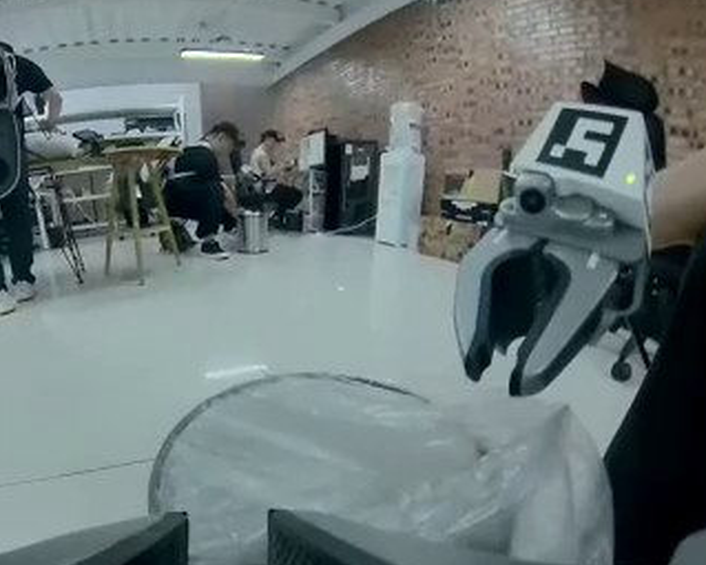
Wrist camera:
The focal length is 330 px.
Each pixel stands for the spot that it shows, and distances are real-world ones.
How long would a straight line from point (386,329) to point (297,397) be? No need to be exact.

93 cm

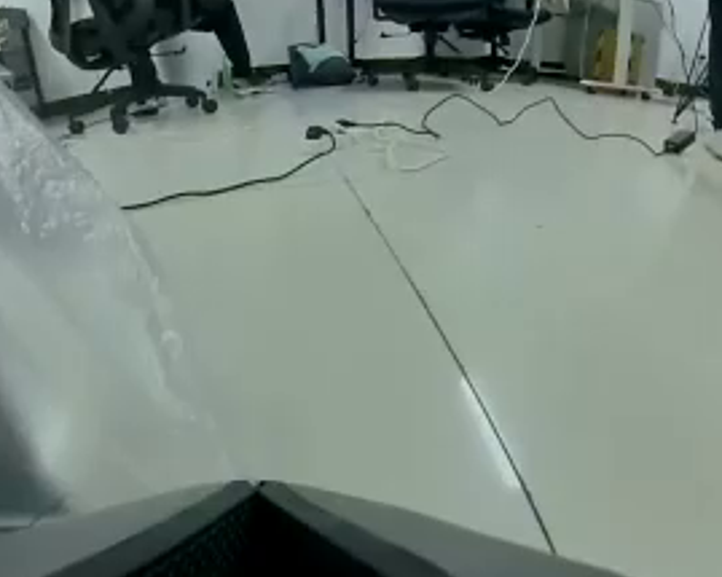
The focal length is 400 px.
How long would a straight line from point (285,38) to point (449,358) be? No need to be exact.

293 cm

